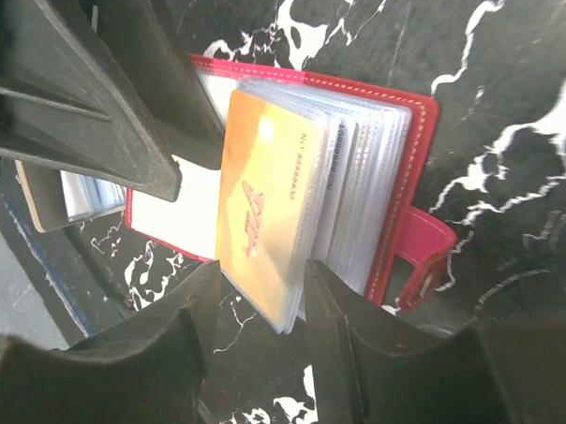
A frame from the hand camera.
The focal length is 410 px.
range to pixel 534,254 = 14 cm
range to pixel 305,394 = 23 cm
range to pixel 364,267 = 16 cm
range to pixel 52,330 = 44 cm
